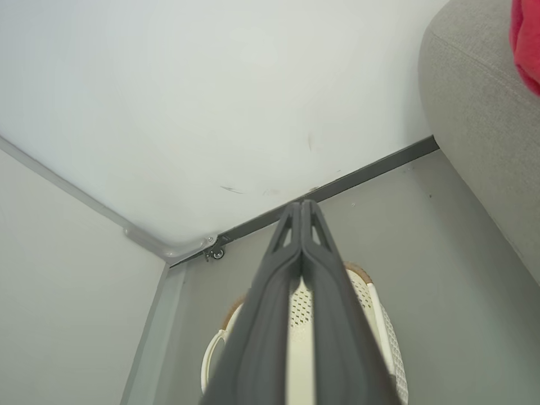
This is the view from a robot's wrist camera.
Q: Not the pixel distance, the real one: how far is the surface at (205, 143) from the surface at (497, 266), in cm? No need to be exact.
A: 63
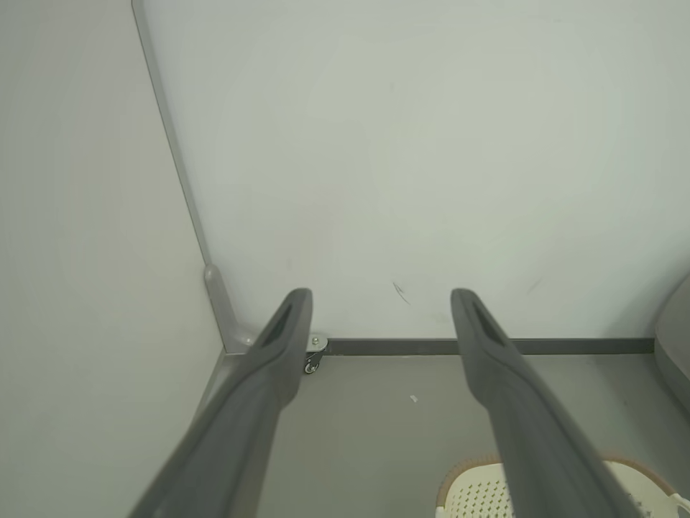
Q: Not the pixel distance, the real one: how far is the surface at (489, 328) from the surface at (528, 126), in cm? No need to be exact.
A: 51
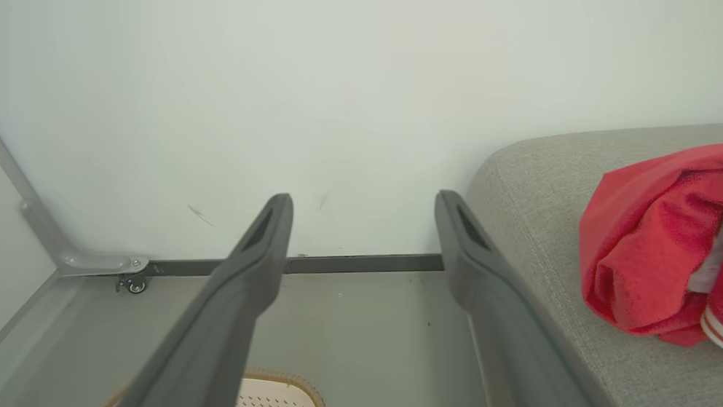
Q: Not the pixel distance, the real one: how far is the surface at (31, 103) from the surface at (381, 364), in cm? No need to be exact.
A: 76
